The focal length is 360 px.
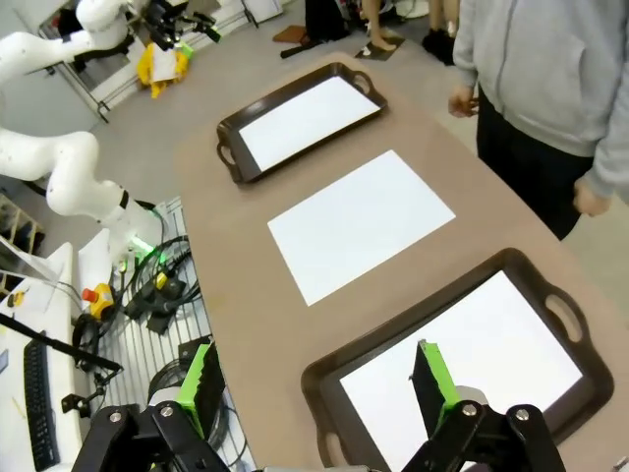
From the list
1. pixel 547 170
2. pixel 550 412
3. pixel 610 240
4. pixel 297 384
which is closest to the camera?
pixel 550 412

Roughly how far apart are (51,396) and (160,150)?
2335 mm

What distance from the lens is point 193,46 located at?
354.6 cm

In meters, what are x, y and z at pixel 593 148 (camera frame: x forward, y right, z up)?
(0.532, 0.554, 0.192)

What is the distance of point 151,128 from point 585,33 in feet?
10.971

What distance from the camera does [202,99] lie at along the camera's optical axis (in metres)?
2.894

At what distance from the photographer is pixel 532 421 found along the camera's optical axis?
0.075 m

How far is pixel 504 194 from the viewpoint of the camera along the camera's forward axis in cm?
57.0

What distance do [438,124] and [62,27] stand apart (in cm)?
410.5

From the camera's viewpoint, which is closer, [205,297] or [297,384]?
[297,384]

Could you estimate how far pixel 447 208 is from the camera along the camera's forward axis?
0.593 meters

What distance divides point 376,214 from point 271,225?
20.9 centimetres

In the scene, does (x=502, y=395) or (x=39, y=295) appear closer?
(x=502, y=395)

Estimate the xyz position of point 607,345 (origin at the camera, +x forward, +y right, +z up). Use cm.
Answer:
(38.4, 43.8, -15.0)

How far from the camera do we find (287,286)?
2.031 feet

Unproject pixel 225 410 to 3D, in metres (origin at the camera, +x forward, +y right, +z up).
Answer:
(0.669, -0.186, -0.342)

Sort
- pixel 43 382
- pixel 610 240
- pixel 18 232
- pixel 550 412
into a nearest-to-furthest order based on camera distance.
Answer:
pixel 550 412 → pixel 43 382 → pixel 610 240 → pixel 18 232

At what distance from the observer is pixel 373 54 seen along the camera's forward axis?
2.468 m

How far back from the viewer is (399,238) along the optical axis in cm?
59.6

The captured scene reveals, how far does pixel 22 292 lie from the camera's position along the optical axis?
3.480 feet

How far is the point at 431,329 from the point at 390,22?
10.299ft

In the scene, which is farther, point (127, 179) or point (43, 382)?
point (127, 179)

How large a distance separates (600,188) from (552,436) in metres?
0.472
